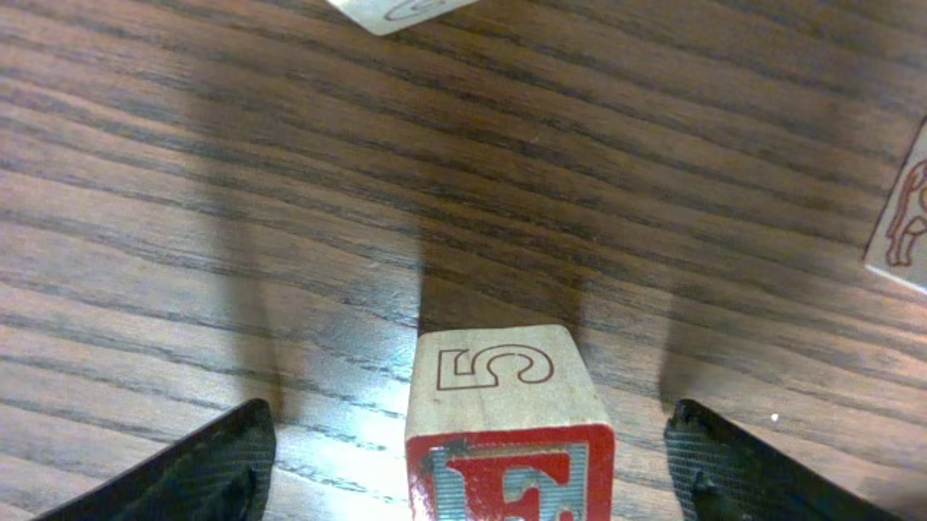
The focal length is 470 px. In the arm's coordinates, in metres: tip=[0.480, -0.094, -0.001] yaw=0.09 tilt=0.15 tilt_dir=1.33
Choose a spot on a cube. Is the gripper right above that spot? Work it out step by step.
Cube: at (510, 433)
Going straight down, the gripper lands at: (461, 414)
Error right in the picture ~ 0.006 m
Error up in the picture ~ 0.020 m (as if seen from straight overhead; perspective puts the point's pixel below the landing spot)
Picture right, in the arm's axes = (cos(yaw), sin(yaw)) = (cos(0.09), sin(0.09)) = (0.996, 0.090)
Picture up, in the arm's axes = (-sin(yaw), cos(yaw)) = (-0.090, 0.996)
Move = error right * picture right + error up * picture up = 0.006 * (0.996, 0.090) + 0.020 * (-0.090, 0.996) = (0.004, 0.020) m
Target = tip + move = (0.480, -0.094) + (0.004, 0.020) = (0.484, -0.074) m
Length of the move = sqrt(0.004**2 + 0.020**2) = 0.02040 m
Lined up (within 0.02 m)? 0.02040 >= 0.02, so no
